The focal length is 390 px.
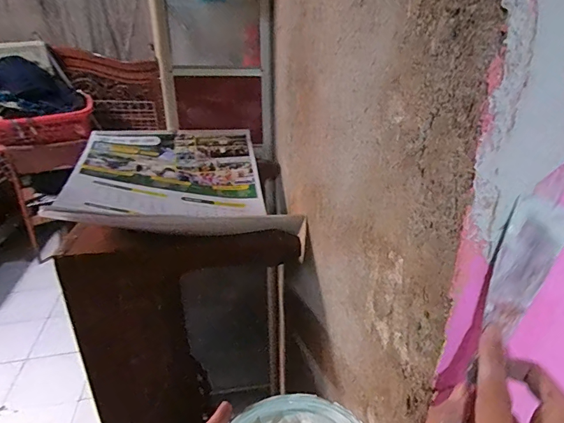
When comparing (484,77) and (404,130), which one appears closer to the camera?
(484,77)

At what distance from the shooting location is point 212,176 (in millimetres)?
1053

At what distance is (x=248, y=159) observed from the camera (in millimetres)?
1121

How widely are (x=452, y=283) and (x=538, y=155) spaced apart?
9.3 centimetres

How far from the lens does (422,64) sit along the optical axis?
0.262m

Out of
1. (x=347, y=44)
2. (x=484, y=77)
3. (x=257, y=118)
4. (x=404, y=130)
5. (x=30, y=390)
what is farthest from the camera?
(x=30, y=390)

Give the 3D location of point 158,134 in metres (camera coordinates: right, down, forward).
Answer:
(-0.347, -0.218, 1.139)

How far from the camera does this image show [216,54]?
1117 millimetres

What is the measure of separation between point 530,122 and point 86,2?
284.3cm

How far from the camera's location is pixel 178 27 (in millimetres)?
1044

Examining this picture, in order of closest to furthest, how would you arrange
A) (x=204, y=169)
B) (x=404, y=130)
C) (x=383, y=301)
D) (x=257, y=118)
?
(x=404, y=130), (x=383, y=301), (x=204, y=169), (x=257, y=118)

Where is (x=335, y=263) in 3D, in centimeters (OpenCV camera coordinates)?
(7.6, 7.4, 55.1)

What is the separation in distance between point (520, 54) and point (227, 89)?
105.3 centimetres

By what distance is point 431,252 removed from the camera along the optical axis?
0.268m

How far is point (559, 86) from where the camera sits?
198mm

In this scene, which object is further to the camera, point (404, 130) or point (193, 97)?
point (193, 97)

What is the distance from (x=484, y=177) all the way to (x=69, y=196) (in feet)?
2.481

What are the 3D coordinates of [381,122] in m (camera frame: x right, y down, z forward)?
(0.088, -0.078, 0.340)

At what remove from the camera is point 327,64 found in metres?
0.525

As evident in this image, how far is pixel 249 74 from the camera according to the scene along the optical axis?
114.3 cm

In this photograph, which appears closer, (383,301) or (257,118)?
(383,301)

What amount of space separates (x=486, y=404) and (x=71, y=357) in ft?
7.395

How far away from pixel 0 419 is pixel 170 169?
151.4 centimetres
